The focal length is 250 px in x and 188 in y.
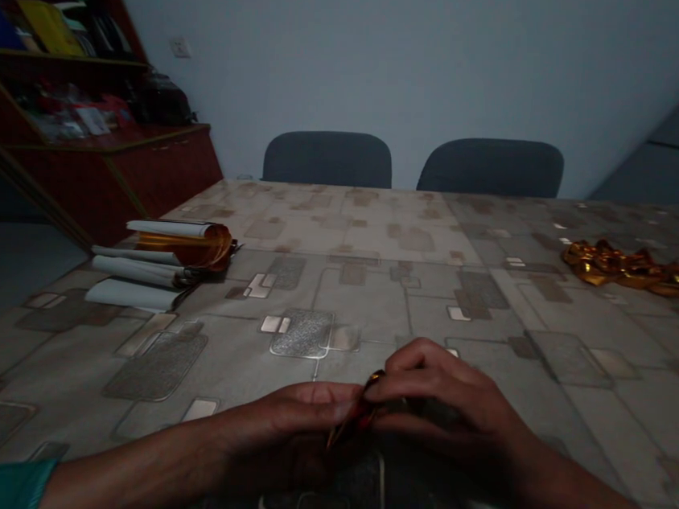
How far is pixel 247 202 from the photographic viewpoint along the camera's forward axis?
0.616 metres

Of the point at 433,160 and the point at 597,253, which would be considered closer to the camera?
the point at 597,253

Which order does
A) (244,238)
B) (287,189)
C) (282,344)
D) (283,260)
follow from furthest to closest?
(287,189) → (244,238) → (283,260) → (282,344)

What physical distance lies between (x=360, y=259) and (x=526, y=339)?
26.1cm

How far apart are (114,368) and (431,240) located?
50.9cm

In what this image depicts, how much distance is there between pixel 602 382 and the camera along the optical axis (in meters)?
0.275

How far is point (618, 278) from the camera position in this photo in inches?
15.62

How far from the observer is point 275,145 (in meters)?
0.749

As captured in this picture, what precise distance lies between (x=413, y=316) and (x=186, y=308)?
29.8cm

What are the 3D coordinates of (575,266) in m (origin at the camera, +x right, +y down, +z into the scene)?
(0.397, 0.025, 0.425)

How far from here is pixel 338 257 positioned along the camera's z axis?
1.447ft

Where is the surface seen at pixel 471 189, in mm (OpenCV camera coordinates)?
(384, -253, 723)

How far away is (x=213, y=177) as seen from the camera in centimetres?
168.0

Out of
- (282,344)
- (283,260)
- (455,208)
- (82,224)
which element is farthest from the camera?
(82,224)

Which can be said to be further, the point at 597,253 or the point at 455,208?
the point at 455,208

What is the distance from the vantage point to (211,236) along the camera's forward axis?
41.1cm

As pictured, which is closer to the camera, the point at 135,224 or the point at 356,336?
the point at 356,336

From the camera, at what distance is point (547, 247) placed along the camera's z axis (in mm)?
490

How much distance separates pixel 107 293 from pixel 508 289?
22.38 inches

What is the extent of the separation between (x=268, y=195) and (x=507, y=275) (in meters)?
0.577

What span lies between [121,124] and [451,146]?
64.54 inches

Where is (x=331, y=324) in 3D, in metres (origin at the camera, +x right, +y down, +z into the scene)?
(-0.010, 0.115, 0.324)

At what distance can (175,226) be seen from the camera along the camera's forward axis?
0.378 m
